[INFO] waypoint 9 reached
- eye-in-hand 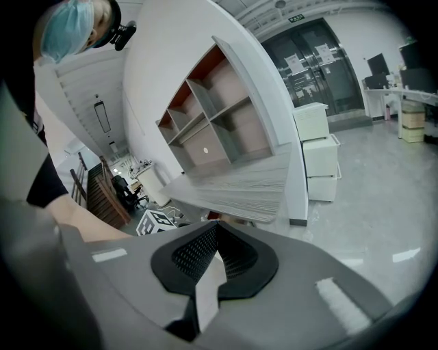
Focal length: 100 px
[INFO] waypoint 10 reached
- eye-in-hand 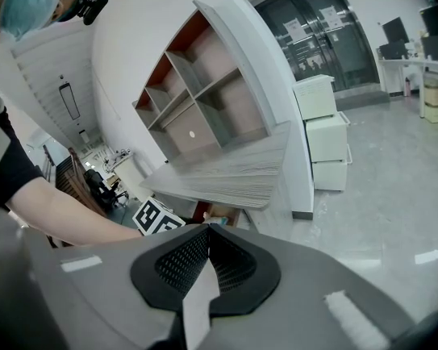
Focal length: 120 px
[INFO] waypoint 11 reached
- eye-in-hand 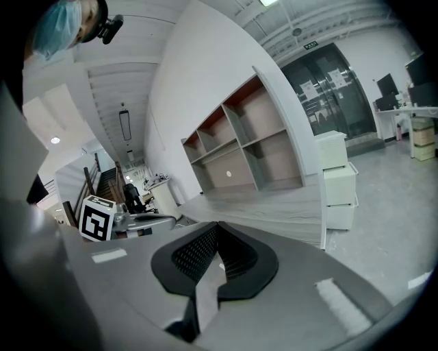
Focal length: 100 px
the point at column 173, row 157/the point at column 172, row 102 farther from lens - the point at column 173, row 157
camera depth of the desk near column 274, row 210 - 347 millimetres
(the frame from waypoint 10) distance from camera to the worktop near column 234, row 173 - 326 millimetres
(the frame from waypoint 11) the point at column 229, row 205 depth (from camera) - 553 millimetres
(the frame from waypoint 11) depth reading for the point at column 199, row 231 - 84 millimetres
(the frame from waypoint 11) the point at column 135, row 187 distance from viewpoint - 2457 millimetres
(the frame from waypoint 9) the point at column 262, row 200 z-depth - 230 millimetres
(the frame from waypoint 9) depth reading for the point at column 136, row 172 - 1538 millimetres
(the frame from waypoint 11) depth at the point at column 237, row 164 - 765 millimetres
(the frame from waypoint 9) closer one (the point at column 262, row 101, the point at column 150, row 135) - the point at column 262, row 101
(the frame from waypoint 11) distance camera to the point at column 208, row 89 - 680 millimetres
